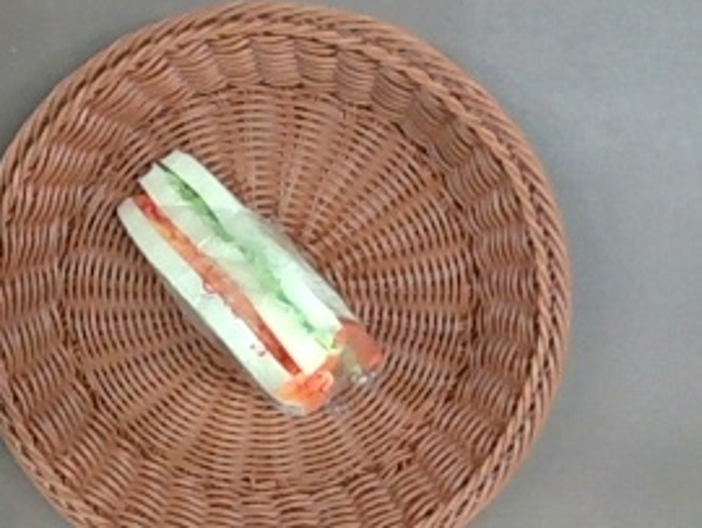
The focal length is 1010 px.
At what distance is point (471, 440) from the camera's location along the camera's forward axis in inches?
20.37

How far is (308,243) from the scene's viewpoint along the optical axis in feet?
1.74

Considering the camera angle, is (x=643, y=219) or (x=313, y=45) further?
(x=643, y=219)

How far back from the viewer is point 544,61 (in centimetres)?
53.7

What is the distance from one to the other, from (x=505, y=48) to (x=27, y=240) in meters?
0.26

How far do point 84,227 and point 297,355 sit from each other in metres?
0.16

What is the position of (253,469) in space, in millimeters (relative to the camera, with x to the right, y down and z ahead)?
(-53, 112, 541)

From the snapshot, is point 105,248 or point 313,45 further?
point 105,248

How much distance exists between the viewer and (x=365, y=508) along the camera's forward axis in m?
0.53

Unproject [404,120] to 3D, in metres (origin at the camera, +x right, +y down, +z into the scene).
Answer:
(0.026, -0.072, 0.518)

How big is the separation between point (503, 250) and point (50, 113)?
0.23m

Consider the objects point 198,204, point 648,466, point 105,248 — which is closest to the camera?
point 198,204

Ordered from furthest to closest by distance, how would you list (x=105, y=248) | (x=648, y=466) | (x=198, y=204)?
(x=648, y=466) → (x=105, y=248) → (x=198, y=204)

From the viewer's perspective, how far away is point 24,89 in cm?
52.0

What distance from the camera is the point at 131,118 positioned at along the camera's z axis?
1.657ft

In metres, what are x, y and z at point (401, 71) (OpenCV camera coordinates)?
(0.022, -0.089, 0.478)

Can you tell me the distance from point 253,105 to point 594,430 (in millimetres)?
256

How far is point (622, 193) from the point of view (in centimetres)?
55.0

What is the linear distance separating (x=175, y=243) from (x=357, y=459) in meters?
0.16

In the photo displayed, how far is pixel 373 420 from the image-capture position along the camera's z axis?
54.2cm

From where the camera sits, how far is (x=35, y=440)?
1.621 ft

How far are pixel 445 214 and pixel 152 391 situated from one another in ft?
0.59

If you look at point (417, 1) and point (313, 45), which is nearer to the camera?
point (313, 45)
